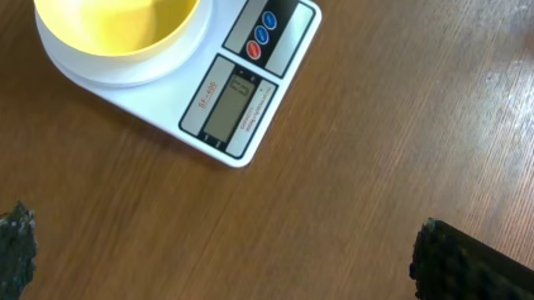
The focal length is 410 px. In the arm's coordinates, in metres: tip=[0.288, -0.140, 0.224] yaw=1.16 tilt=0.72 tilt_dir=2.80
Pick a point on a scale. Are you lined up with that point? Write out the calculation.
Scale: pixel (206, 91)
Going straight down, the gripper lands at: (245, 214)
Gap right in the picture ≈ -0.030 m
Gap up in the picture ≈ 0.093 m
Picture right, in the arm's axes = (cos(yaw), sin(yaw)) = (cos(1.16), sin(1.16)) = (0.399, 0.917)
Picture up, in the arm's axes = (-sin(yaw), cos(yaw)) = (-0.917, 0.399)
Move = gap right × picture right + gap up × picture up = -0.030 × (0.399, 0.917) + 0.093 × (-0.917, 0.399) = (-0.097, 0.010) m
New position = tip + move = (0.288, -0.140) + (-0.097, 0.010) = (0.191, -0.130) m
Length of the move = √((-0.097)² + 0.010²) = 0.098 m
Lined up (within 0.02 m)? 0.098 ≥ 0.02, so no
